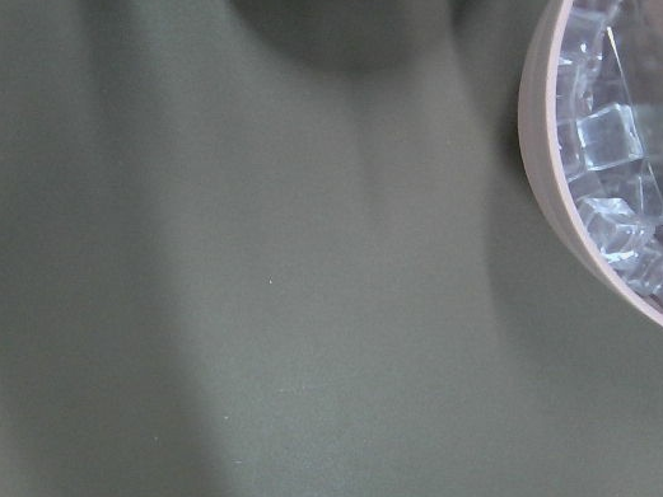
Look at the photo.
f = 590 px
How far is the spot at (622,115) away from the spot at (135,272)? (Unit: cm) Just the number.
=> 23.5
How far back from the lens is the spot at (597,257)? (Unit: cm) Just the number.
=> 22.1
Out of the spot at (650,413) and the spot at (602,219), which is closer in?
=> spot at (602,219)
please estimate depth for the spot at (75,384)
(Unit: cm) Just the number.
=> 29.5
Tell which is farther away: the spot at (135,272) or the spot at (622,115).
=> spot at (135,272)
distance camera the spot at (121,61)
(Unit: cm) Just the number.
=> 28.1
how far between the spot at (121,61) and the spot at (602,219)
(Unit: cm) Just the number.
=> 23.0
